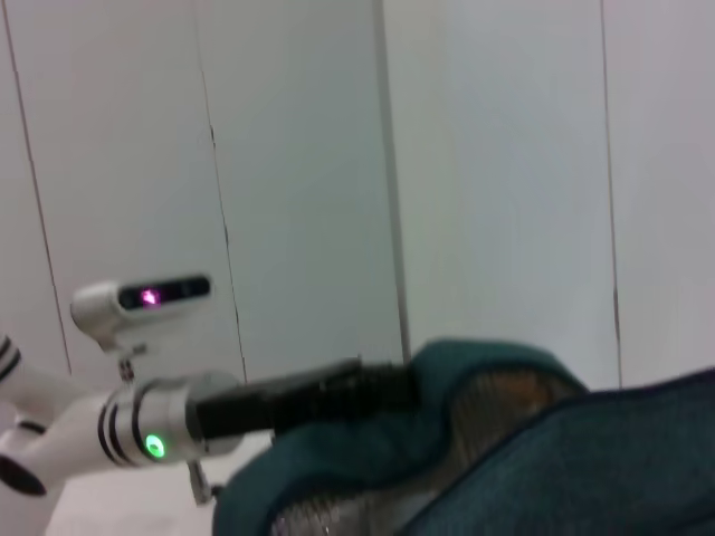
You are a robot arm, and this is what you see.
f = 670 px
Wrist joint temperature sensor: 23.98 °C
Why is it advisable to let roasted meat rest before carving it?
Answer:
Resting allows the juices to redistribute, so that the meat remains moist when it is cut.
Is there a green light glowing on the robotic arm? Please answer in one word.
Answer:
Yes
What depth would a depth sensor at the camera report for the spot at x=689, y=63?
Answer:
18.5 inches
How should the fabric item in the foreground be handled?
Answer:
Grip it firmly by a fold or an edge and move it slowly so that it does not snag.
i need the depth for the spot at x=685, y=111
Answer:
19.0 inches
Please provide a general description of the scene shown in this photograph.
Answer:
A white robotic arm with a black gripper extends from the left towards a dark teal fabric item in the foreground. The fabric item has dark edging and an opening through which a lighter material is visible. Behind them stands a plain, pale wall divided by vertical seams.
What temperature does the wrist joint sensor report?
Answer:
23.98 °C
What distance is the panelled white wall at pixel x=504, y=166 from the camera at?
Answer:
30.6 inches
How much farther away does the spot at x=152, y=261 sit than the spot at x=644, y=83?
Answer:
24.2 inches
